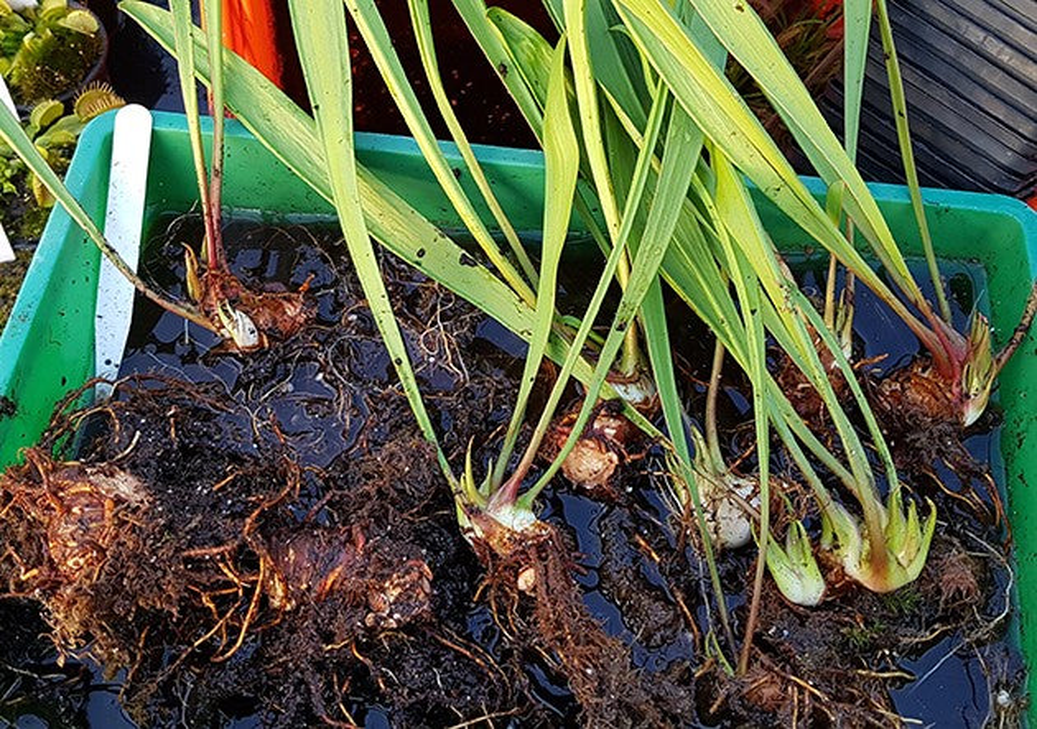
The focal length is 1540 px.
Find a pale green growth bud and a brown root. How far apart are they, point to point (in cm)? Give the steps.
Pale green growth bud: at (976, 371), depth ≈ 59.6 cm
Brown root: at (252, 308), depth ≈ 60.4 cm
Gap in the image plane ≈ 28.3 cm
Depth gap = 60.4 - 59.6 = 0.8 cm
Total distance = sqrt(gap in the image plane^2 + depth gap^2) = sqrt(28.3^2 + 0.8^2) = 28.3 cm
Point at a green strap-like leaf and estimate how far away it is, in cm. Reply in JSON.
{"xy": [552, 237], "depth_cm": 52.3}
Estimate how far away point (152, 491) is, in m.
0.54
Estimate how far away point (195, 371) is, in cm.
60.5
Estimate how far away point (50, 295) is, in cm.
58.2
